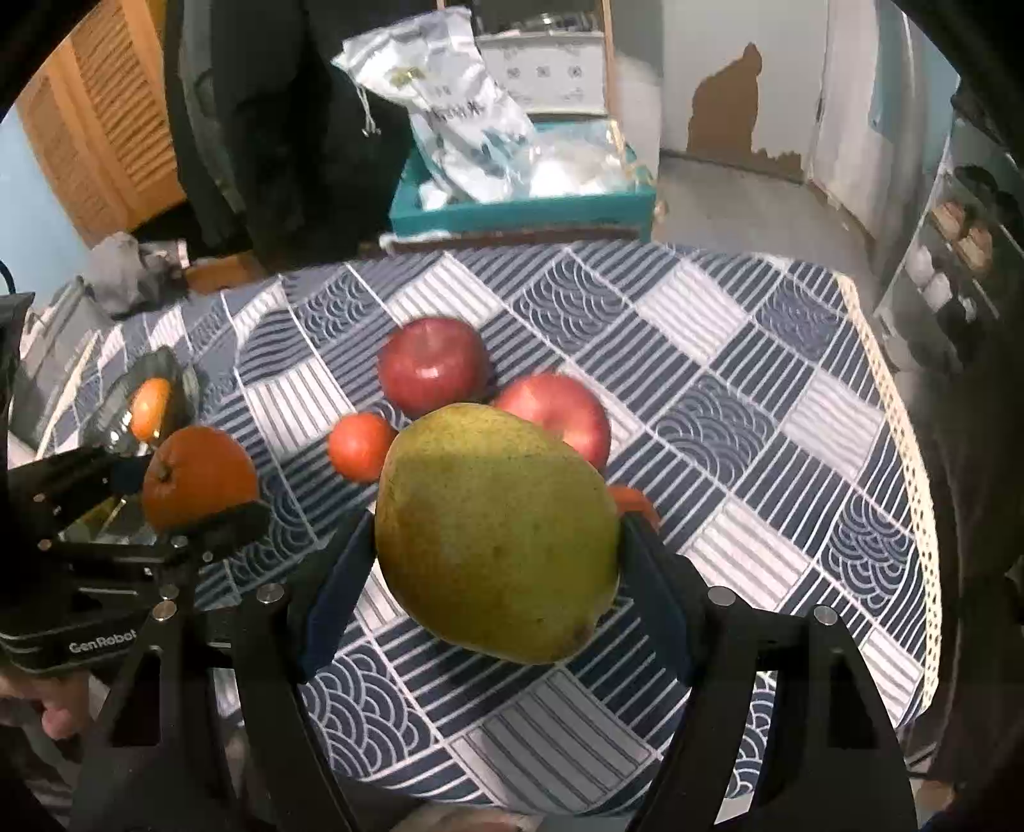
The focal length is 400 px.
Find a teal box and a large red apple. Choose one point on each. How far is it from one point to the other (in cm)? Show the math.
Teal box: at (631, 209), depth ≈ 43.5 cm
Large red apple: at (556, 402), depth ≈ 20.5 cm
Difference in the image plane ≈ 29.2 cm
Depth difference = 43.5 − 20.5 = 23.0 cm
Straight-line distance = √(difference in the image plane² + depth difference²) = √(29.2² + 23.0²) = 37.2 cm
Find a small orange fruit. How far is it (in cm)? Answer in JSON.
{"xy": [360, 440], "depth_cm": 23.2}
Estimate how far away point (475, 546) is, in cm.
9.3
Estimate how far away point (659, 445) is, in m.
0.24
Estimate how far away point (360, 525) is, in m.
0.10
